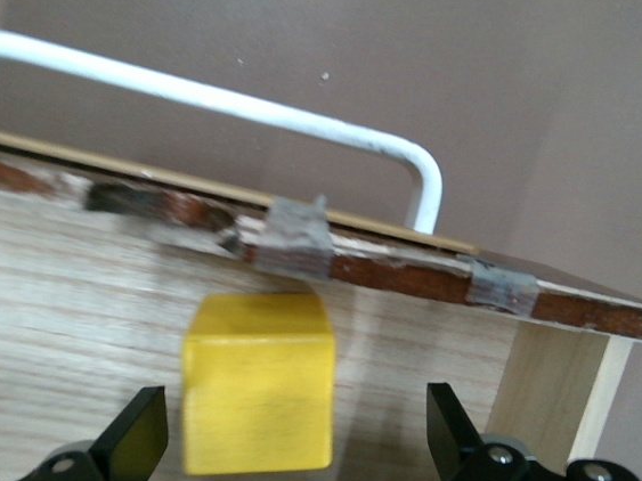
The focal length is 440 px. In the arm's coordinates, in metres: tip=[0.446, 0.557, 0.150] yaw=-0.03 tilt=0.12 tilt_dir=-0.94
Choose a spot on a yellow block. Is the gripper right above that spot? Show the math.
Yellow block: pixel (258, 382)
Where the gripper would land: (297, 392)
Error right in the image ≈ -0.012 m
Error up in the image ≈ 0.016 m
Image right, in the arm's axes = (cos(yaw), sin(yaw)) = (cos(-0.03), sin(-0.03)) = (1.000, -0.030)
Image up, in the arm's axes = (-sin(yaw), cos(yaw)) = (0.030, 1.000)
Move = error right × image right + error up × image up = -0.012 × (1.000, -0.030) + 0.016 × (0.030, 1.000) = (-0.012, 0.016) m
New position = tip + move = (0.446, 0.557) + (-0.012, 0.016) = (0.434, 0.573) m
Distance to move = √((-0.012)² + 0.016²) = 0.02000 m
Lined up (within 0.02 m)? 0.02000 ≥ 0.02, so no
